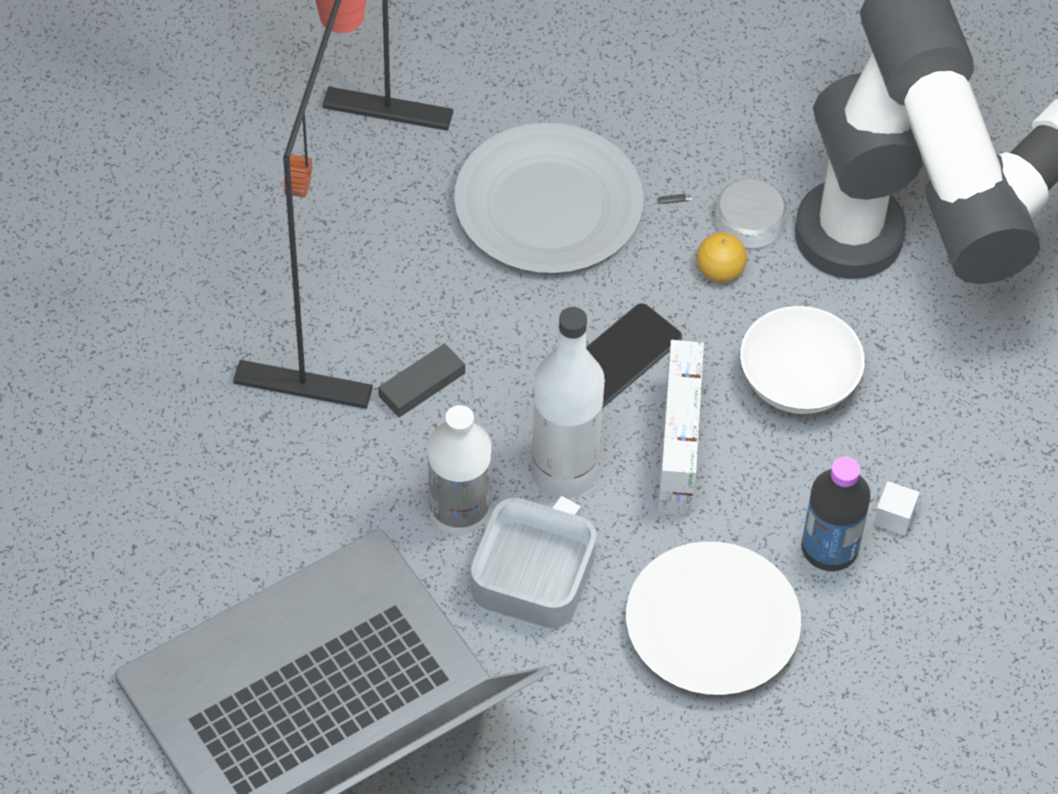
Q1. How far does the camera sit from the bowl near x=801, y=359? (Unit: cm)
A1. 348

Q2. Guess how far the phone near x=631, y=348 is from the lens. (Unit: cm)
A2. 348

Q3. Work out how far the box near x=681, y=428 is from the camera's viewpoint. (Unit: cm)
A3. 332

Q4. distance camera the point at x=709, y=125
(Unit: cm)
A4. 368

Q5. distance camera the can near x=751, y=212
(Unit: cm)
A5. 356

